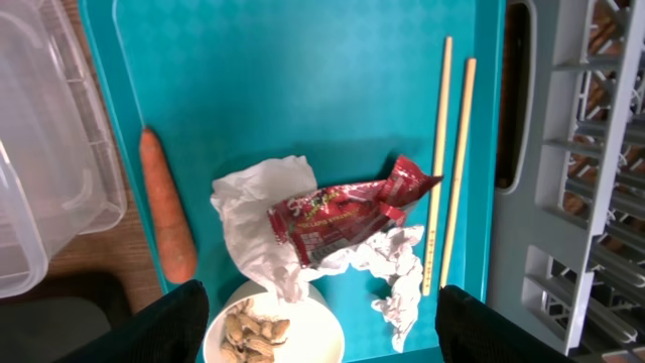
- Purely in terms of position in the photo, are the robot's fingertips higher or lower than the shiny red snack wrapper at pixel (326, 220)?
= lower
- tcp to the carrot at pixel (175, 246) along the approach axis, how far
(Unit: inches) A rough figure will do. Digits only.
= 6
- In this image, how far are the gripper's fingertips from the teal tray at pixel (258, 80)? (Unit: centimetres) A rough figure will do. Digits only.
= 20
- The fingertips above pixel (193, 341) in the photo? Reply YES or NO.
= YES
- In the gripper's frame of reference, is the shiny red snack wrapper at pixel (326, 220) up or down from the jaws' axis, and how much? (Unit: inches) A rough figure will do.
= down by 3
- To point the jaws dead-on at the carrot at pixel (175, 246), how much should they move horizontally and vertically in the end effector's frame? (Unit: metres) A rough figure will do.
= left by 0.12 / down by 0.09
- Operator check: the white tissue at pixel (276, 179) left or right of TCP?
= left
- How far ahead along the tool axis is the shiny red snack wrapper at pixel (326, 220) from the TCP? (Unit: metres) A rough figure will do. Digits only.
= 0.15
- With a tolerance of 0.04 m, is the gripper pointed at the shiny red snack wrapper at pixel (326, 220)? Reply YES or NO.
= NO
